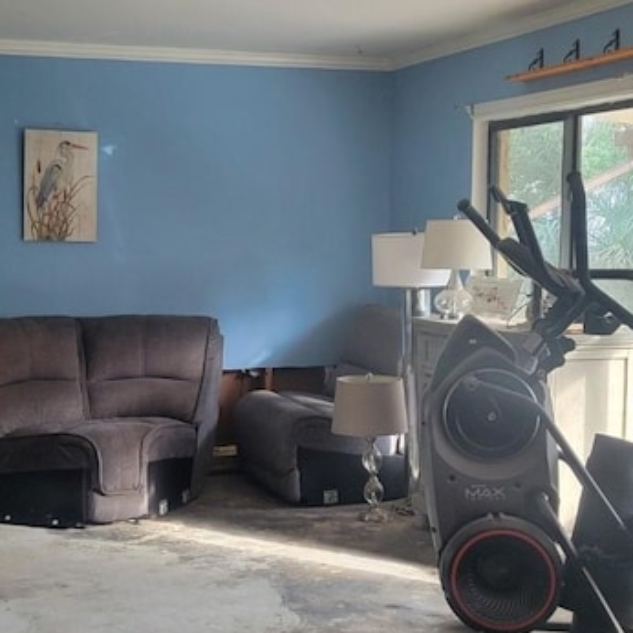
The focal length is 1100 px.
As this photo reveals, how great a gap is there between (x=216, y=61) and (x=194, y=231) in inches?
37.6

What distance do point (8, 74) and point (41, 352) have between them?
1.52 meters

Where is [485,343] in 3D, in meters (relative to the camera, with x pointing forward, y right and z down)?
(3.58, 0.54, 0.09)

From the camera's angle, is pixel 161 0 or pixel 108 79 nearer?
pixel 161 0

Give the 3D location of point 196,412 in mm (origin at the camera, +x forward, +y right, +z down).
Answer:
(5700, -624, 501)

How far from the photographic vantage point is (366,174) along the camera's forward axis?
666 cm

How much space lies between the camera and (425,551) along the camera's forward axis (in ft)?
15.5

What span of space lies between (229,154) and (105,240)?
87cm

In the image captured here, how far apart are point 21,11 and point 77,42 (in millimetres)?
840

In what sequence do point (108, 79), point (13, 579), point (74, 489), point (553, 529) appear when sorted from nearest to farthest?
point (553, 529) → point (13, 579) → point (74, 489) → point (108, 79)

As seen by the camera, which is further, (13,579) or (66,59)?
(66,59)

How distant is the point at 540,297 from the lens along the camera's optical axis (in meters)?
4.13

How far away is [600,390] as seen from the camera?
4526mm

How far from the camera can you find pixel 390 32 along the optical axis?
570 cm

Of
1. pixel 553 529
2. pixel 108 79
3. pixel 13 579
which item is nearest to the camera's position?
pixel 553 529

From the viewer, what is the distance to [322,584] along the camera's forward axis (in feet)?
13.8

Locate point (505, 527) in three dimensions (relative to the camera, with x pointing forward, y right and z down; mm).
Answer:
(3437, 581, 653)

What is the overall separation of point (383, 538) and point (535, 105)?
2.16 meters

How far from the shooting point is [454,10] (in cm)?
518

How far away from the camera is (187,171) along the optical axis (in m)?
6.22

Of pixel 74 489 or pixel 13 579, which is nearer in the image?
pixel 13 579

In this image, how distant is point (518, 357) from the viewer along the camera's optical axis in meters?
3.76

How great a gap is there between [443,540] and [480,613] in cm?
25
